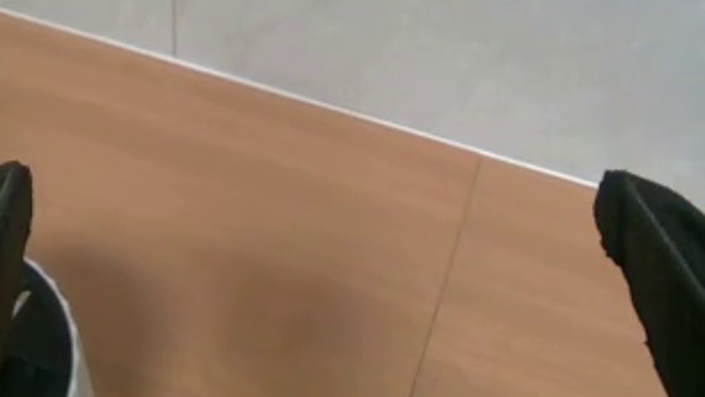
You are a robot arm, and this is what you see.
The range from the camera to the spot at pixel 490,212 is 64.4 cm.
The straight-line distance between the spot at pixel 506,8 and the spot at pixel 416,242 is 19.9 cm.
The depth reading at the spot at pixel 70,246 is 54.9 cm.
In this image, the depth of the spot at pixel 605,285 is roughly 60.0 cm.
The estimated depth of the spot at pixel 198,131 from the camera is 66.9 cm.
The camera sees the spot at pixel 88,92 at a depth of 69.1 cm.
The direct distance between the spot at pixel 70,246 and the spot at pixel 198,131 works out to 17.1 cm.
